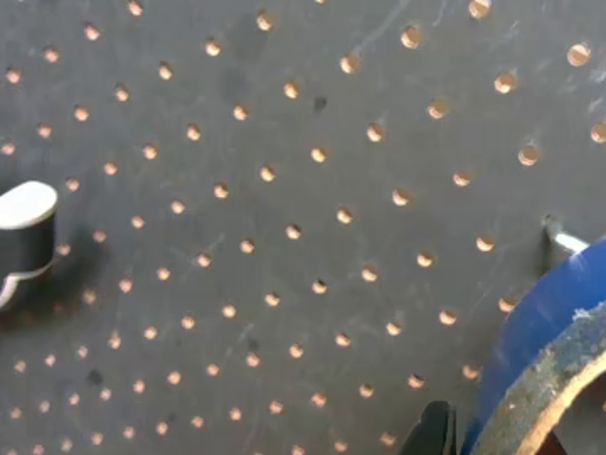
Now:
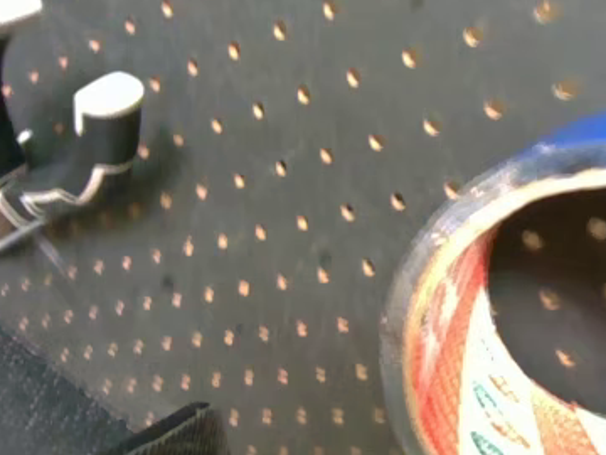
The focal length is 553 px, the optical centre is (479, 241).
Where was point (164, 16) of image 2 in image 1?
[78, 120]
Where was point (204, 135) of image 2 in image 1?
[125, 231]
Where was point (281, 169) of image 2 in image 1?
[204, 260]
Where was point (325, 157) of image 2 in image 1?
[246, 247]
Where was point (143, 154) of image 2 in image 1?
[63, 251]
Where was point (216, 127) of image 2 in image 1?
[136, 223]
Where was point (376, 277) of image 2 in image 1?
[304, 357]
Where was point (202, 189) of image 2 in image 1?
[126, 283]
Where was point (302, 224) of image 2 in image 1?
[228, 312]
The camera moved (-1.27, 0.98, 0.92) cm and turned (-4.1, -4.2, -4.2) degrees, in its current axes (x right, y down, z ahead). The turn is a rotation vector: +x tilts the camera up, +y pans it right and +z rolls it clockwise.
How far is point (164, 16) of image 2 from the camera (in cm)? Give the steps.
Same point in image 1: (78, 120)
Lens distortion: small
With the camera's turn undone = (78, 120) rotated by (4.1, 4.2, 4.2) degrees = (141, 58)
Shift in y = 58 − 16 = 42 px
Pixels from centre = 58 − 241 = -183 px
Depth = (focal length × move down − pixels from centre × move ahead) / shift = (553 × 0.98 − (-183) × 0.92) / 42 = (541.94 − (-168.36)) / 42 = 710.3 / 42 = 16.9 cm
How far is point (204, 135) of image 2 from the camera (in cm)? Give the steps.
Same point in image 1: (125, 231)
Lens distortion: small
With the camera's turn undone = (125, 231) rotated by (4.1, 4.2, 4.2) degrees = (181, 169)
Shift in y = 169 − 135 = 34 px
Pixels from centre = 169 − 241 = -72 px
Depth = (focal length × move down − pixels from centre × move ahead) / shift = (553 × 0.98 − (-72) × 0.92) / 34 = (541.94 − (-66.24)) / 34 = 608.18 / 34 = 17.9 cm
